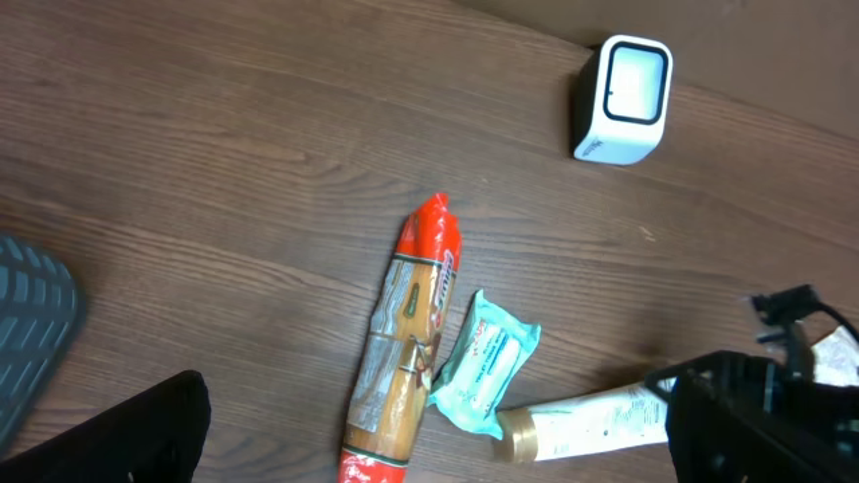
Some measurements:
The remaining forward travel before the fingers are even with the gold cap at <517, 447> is 21.4 centimetres.
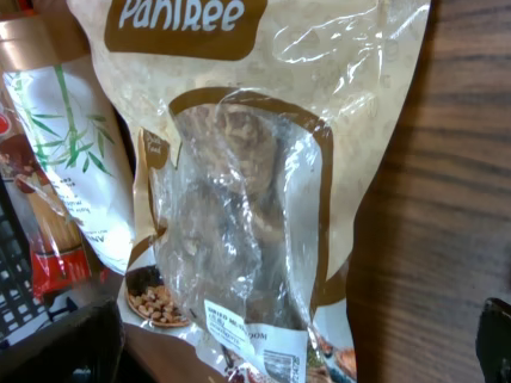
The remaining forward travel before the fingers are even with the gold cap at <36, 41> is 13.9 centimetres.
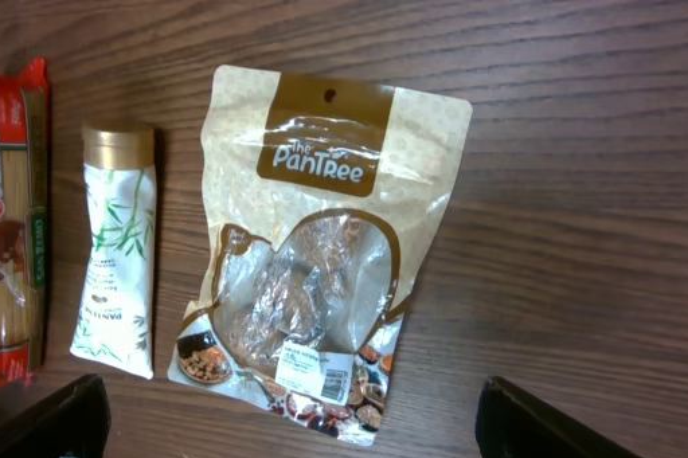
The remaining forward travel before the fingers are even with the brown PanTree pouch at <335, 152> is 18.1 centimetres.
